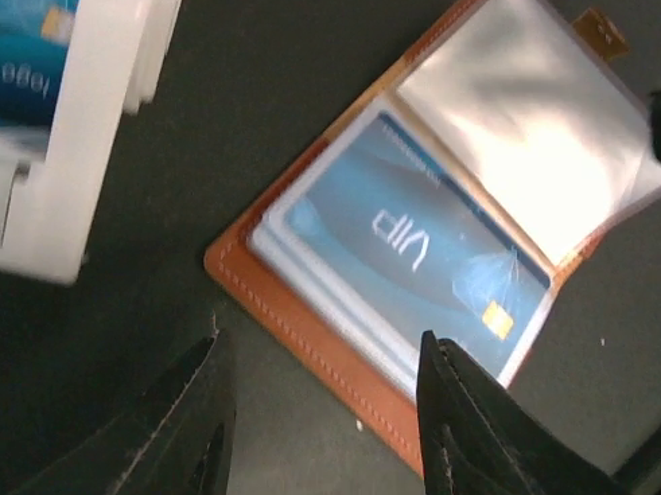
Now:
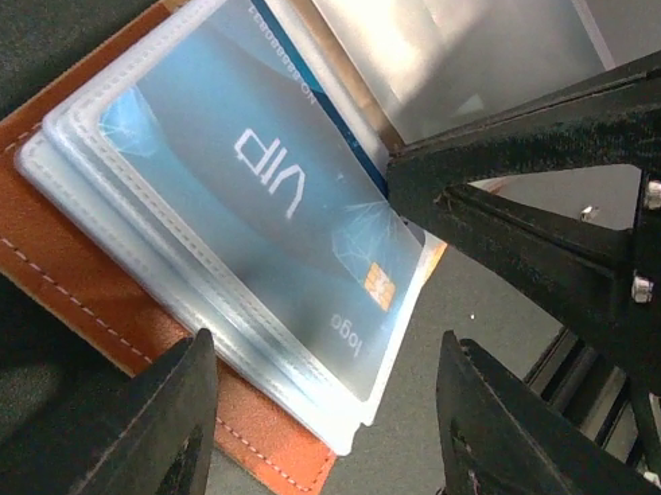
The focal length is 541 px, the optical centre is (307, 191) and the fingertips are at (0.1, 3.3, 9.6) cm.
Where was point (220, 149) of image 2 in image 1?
[361, 227]
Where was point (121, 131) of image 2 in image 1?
[298, 223]
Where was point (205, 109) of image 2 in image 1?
[351, 202]
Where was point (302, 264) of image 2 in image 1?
[425, 301]
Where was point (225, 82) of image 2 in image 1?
[366, 183]
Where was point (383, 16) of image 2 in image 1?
[474, 119]
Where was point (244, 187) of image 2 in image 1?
[379, 250]
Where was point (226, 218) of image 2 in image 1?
[366, 272]
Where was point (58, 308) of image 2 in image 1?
[273, 327]
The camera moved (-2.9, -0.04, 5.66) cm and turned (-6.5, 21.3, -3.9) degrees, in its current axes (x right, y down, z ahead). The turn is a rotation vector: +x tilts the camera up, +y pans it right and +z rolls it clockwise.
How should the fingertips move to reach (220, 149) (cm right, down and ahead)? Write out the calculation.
In image 1: (361, 227)
Lens distortion: small
Without the rotation = (361, 227) rotated by (6.5, -21.3, 3.9) degrees = (155, 162)
Parallax in x = 155 - 220 = -65 px
Pixels from centre = 155 - 307 = -152 px
Depth = (focal length * move right - pixels from centre * move ahead) / parallax = (541 * (-2.9) - (-152) * 5.66) / (-65) = (-1568.9 - (-860.32)) / (-65) = -708.58 / (-65) = 10.9 cm
Right of the camera = (x - centre x) * depth / focal length = (220 - 307) * 10.9 / 541 = -1.8 cm
Down from the camera = (y - centre y) * depth / focal length = (149 - 191) * 10.9 / 541 = -0.8 cm
Offset = (right, down, depth) - fingertips = (-1.8, -0.8, 10.9) - (0.1, 3.3, 9.6) = (-1.9, -4.1, 1.3) cm
Between the fingers? no
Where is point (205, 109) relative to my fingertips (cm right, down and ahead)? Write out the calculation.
In image 1: (351, 202)
Lens distortion: small
Without the rotation = (351, 202) rotated by (6.5, -21.3, 3.9) degrees = (146, 135)
Parallax in x = 146 - 205 = -59 px
Pixels from centre = 146 - 307 = -161 px
Depth = (focal length * move right - pixels from centre * move ahead) / parallax = (541 * (-2.9) - (-161) * 5.66) / (-59) = (-1568.9 - (-911.26)) / (-59) = -657.64 / (-59) = 11.1 cm
Right of the camera = (x - centre x) * depth / focal length = (205 - 307) * 11.1 / 541 = -2.1 cm
Down from the camera = (y - centre y) * depth / focal length = (109 - 191) * 11.1 / 541 = -1.7 cm
Offset = (right, down, depth) - fingertips = (-2.1, -1.7, 11.1) - (0.1, 3.3, 9.6) = (-2.2, -5.0, 1.5) cm
Between the fingers? no
